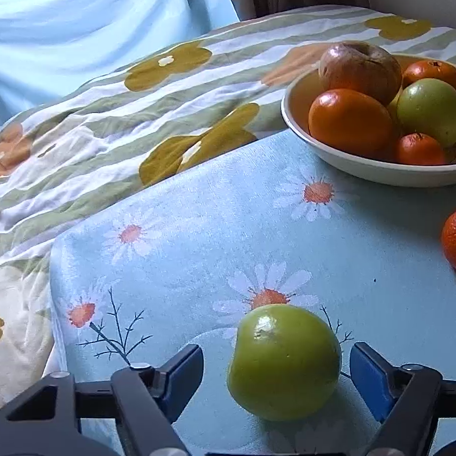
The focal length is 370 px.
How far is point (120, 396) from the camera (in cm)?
8.4
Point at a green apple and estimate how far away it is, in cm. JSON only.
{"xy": [284, 370], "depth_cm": 13.0}
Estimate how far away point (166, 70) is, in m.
0.879
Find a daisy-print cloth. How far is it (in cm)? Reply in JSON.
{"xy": [262, 225], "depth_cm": 24.7}
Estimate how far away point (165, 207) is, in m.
0.276
